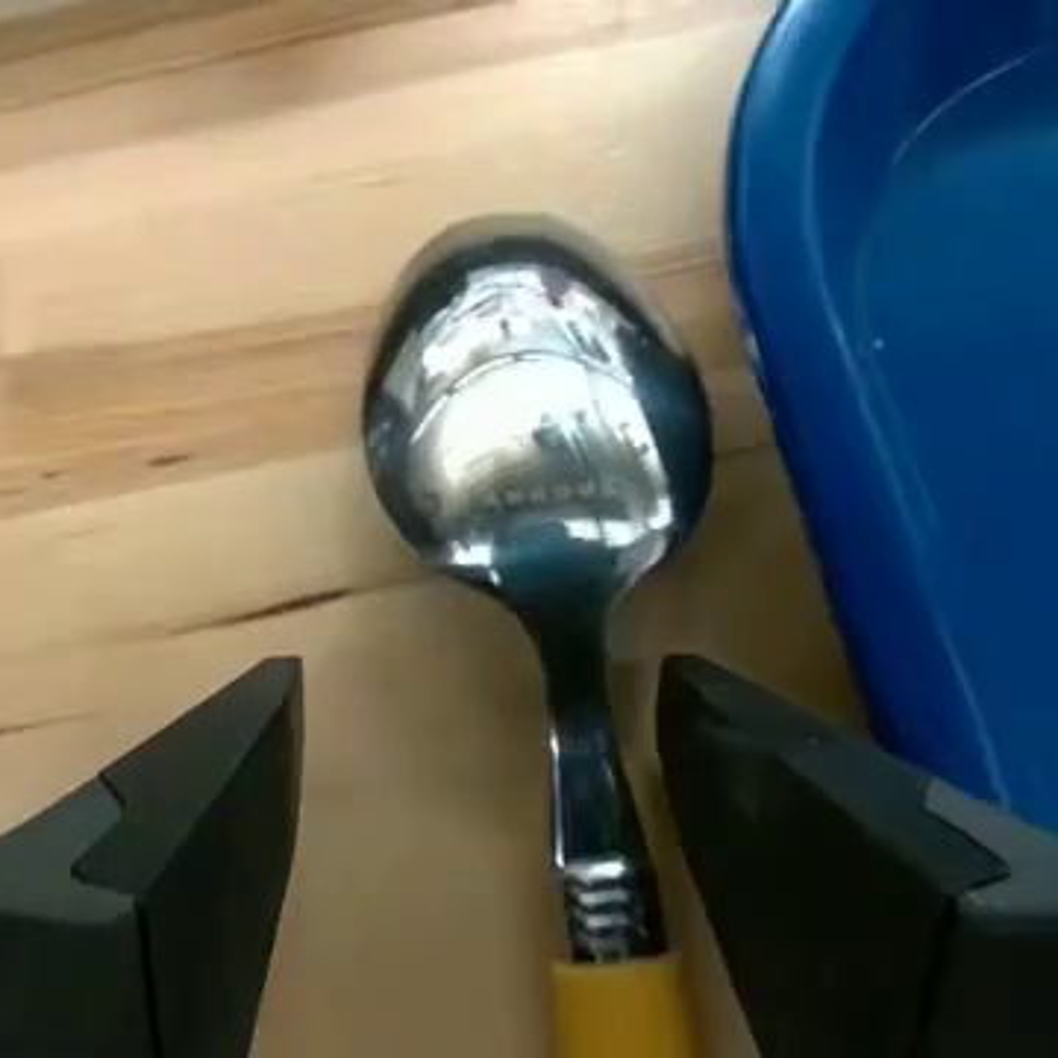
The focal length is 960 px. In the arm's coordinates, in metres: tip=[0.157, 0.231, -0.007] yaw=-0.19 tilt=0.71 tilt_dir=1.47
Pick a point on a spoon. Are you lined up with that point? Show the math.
Spoon: at (545, 468)
Spot straight below the gripper: (493, 716)
Offset right in the image ≈ 0.006 m
Offset up in the image ≈ 0.023 m
Image right, in the arm's axes = (cos(yaw), sin(yaw)) = (cos(-0.19), sin(-0.19)) = (0.982, -0.189)
Image up, in the arm's axes = (-sin(yaw), cos(yaw)) = (0.189, 0.982)
Move = offset right × image right + offset up × image up = 0.006 × (0.982, -0.189) + 0.023 × (0.189, 0.982) = (0.010, 0.021) m
Target = tip + move = (0.157, 0.231) + (0.010, 0.021) = (0.167, 0.252) m
Length of the move = √(0.010² + 0.021²) = 0.023 m
Lined up (within 0.02 m)? 0.023 ≥ 0.02, so no
